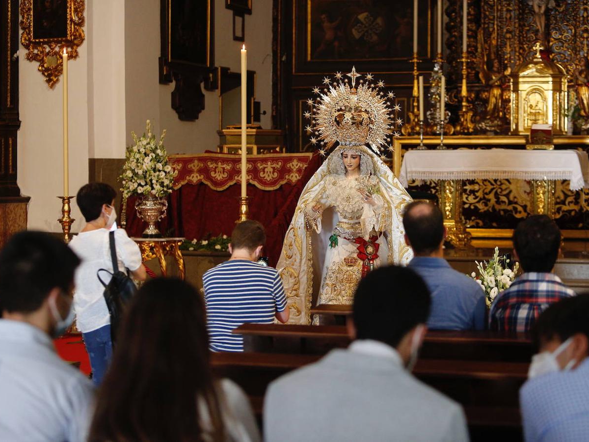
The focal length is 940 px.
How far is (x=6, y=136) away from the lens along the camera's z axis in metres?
10.3

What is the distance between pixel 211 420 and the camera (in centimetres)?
217

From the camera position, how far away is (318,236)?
772cm

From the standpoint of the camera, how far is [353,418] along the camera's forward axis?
212cm

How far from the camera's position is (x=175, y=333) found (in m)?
2.15

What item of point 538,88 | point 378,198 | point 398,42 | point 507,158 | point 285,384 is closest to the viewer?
point 285,384

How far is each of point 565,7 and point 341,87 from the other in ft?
20.6

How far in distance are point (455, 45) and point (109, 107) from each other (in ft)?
15.1

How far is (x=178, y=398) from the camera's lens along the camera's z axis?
212cm

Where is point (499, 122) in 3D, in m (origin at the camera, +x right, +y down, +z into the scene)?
(2.55, -1.22, 11.67)

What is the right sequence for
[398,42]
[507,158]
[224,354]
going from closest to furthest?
[224,354]
[507,158]
[398,42]

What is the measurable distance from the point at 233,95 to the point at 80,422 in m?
11.5

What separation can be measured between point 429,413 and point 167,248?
5933 millimetres

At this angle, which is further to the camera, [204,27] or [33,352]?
[204,27]

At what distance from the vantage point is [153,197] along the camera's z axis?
315 inches

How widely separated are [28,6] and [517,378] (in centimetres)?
873

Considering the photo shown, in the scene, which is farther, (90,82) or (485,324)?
(90,82)

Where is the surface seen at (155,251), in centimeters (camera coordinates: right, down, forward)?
(-115, 25, 782)

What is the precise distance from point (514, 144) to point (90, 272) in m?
6.49

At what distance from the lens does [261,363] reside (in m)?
3.29

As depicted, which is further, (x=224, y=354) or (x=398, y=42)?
(x=398, y=42)

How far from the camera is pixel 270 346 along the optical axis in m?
4.12

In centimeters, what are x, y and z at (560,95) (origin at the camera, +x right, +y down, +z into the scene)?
(305, -143, 1073)
